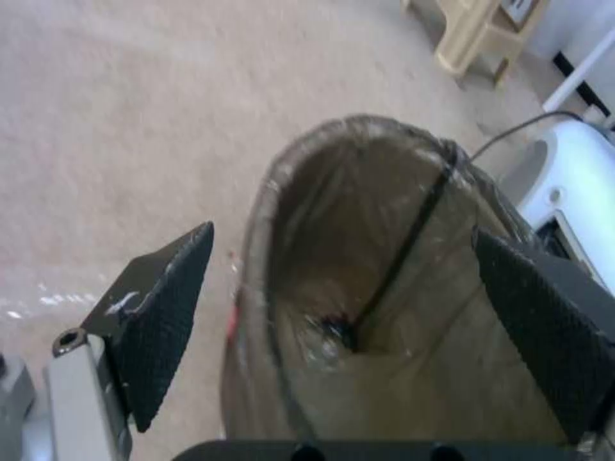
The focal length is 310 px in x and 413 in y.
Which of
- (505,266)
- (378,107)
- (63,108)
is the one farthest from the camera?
(378,107)

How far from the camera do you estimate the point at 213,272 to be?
1.248ft

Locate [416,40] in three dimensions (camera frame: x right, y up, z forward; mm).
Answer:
(340, 454, 978)

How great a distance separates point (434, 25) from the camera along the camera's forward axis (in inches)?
44.18

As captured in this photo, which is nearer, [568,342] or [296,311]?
[568,342]

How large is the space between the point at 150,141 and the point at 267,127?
0.186 meters

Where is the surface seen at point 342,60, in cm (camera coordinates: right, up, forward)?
(8.1, 30.3, 73.1)

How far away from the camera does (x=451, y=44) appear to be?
1028 mm

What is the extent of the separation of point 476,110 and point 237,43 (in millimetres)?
720

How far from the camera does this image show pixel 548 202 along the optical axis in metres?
0.580

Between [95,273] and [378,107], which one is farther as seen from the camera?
[378,107]

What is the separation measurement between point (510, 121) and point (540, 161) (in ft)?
1.477

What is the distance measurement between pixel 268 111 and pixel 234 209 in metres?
0.182

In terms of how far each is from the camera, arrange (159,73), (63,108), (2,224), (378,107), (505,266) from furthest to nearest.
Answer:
(378,107) > (159,73) > (63,108) > (2,224) > (505,266)

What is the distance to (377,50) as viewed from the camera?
2.721 feet

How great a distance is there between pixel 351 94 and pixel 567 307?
649mm

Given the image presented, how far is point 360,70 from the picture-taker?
74.4 cm

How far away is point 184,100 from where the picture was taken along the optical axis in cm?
47.7

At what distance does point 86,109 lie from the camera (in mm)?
399

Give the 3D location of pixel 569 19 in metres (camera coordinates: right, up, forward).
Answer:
(1.355, 0.829, 1.606)

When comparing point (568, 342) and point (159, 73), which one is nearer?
point (568, 342)

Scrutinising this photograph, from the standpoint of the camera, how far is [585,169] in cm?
54.4

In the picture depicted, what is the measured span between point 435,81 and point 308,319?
2.466 ft
